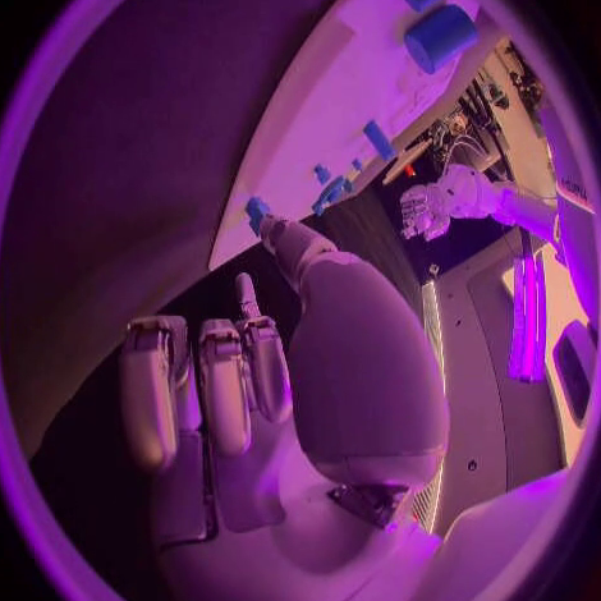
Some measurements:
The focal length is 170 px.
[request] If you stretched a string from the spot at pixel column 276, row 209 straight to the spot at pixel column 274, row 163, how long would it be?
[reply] 0.096 meters
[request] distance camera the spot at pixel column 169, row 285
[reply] 0.144 meters
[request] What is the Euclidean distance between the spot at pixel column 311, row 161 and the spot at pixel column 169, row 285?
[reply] 0.169 meters
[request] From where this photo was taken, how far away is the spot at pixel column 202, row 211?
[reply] 0.112 meters
